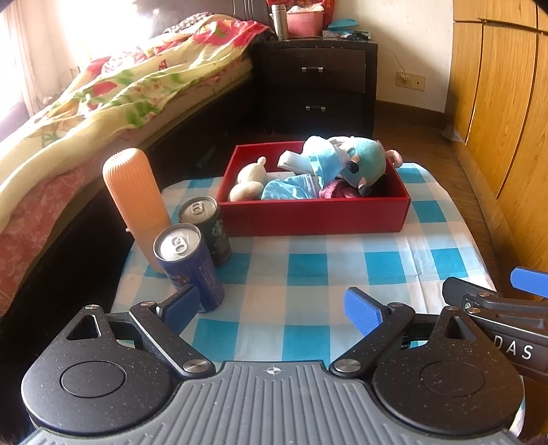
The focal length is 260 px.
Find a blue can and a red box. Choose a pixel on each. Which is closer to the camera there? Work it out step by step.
Blue can: pixel (188, 269), depth ≈ 24.6 cm
Red box: pixel (315, 214), depth ≈ 35.4 cm
Comparison: 24.6 < 35.4
Answer: blue can
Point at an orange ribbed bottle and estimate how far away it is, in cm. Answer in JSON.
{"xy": [135, 202], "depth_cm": 26.4}
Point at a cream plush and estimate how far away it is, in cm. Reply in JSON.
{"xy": [248, 178], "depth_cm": 38.2}
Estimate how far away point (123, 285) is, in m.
0.347
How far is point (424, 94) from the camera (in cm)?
112.4
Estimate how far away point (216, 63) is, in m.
0.743
